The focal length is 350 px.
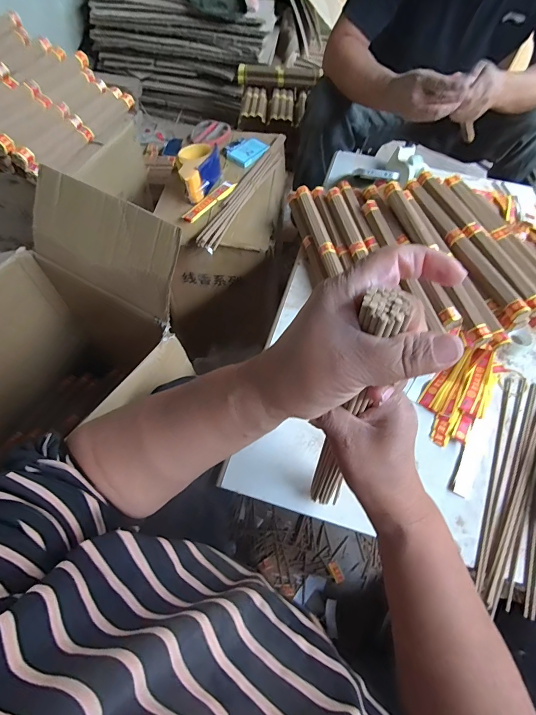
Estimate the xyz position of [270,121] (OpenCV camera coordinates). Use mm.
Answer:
(10, -797, 1200)

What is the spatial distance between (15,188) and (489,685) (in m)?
1.032

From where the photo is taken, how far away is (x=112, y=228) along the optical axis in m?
0.568

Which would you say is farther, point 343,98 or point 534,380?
point 343,98

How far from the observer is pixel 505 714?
20.8 centimetres

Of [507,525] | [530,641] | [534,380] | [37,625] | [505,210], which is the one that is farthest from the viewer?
[505,210]

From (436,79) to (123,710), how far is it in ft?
2.941

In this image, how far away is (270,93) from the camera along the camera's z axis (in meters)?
1.285

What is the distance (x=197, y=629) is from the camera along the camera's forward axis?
0.198 m

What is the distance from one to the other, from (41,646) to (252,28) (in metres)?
1.847

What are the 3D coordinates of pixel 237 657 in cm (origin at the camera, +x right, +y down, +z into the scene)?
(-1.8, 17.6, 20.8)

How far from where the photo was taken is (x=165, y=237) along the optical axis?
1.708ft

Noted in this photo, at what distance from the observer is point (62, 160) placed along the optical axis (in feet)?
2.409

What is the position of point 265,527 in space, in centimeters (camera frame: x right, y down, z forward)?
(-0.5, 38.6, 80.7)

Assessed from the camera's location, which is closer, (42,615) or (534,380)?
(42,615)

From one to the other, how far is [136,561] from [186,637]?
0.055 meters

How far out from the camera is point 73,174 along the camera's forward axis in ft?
2.503

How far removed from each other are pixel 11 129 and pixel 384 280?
0.839 metres

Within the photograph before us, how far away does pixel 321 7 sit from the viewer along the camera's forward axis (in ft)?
5.424

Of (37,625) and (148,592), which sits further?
(148,592)

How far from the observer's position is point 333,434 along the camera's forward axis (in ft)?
0.777

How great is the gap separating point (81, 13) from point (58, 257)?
1.481 meters

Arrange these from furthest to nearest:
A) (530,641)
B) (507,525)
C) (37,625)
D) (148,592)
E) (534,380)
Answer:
(534,380)
(507,525)
(530,641)
(148,592)
(37,625)
